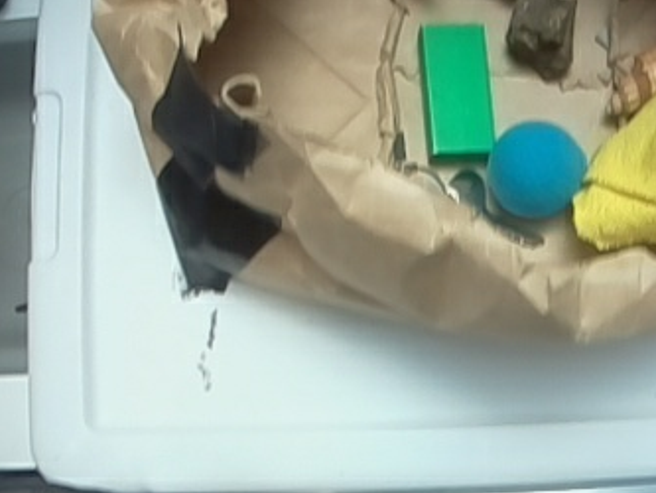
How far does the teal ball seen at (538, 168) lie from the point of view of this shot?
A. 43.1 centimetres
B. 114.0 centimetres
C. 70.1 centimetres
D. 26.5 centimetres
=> D
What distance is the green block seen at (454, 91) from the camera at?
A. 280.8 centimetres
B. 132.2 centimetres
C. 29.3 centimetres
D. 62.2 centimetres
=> C
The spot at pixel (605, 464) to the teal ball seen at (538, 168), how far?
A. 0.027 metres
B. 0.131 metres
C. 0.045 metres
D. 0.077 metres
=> B
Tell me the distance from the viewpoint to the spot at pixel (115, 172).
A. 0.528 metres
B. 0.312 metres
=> B
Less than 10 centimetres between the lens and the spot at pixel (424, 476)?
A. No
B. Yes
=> A
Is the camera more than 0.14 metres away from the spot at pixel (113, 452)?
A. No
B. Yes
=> B
